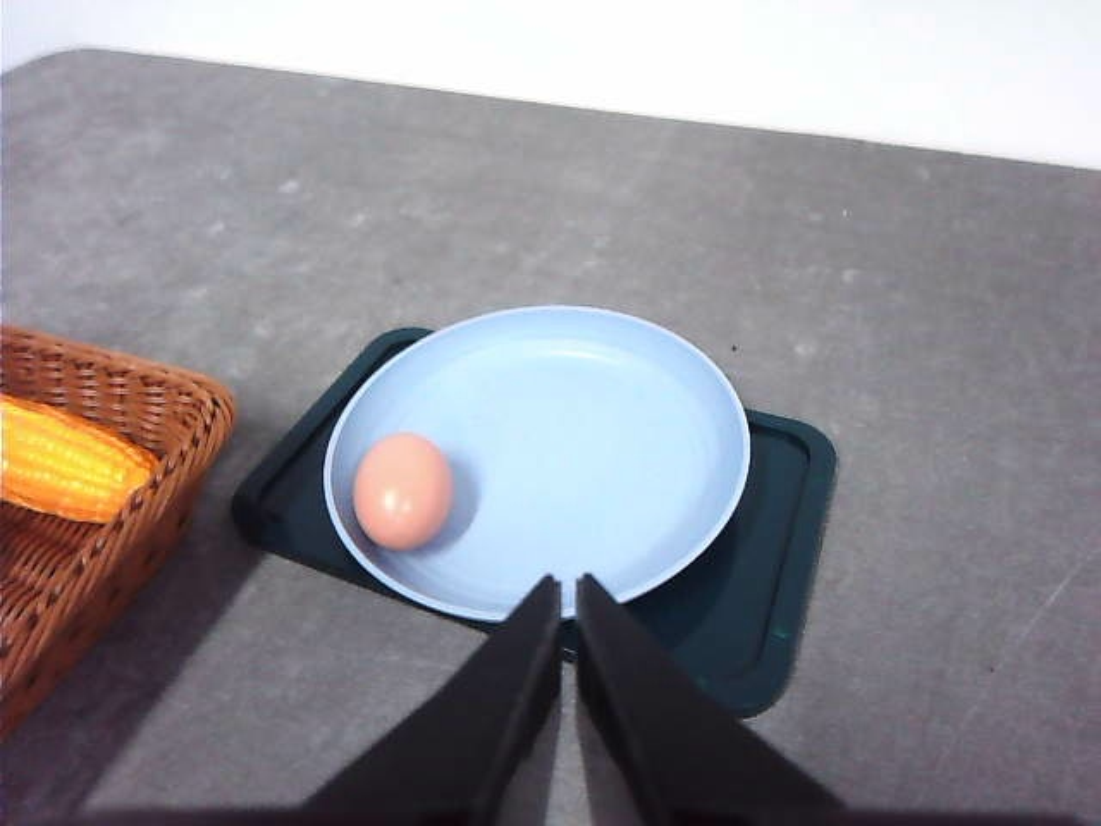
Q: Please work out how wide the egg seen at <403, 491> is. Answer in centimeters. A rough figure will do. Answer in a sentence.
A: To fit around the egg seen at <403, 491>, the fingers should spread 4 cm.
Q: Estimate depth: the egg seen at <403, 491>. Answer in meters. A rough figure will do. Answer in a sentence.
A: The camera sees the egg seen at <403, 491> at a depth of 0.33 m.
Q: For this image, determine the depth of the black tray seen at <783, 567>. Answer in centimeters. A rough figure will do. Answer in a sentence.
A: From the lens, the black tray seen at <783, 567> is about 34 cm away.
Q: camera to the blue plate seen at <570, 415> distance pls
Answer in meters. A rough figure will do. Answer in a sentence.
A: From the viewpoint of this photo, the blue plate seen at <570, 415> is 0.40 m away.
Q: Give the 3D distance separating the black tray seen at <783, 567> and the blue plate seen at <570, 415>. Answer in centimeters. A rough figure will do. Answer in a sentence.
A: The straight-line distance between the black tray seen at <783, 567> and the blue plate seen at <570, 415> is 13 cm.
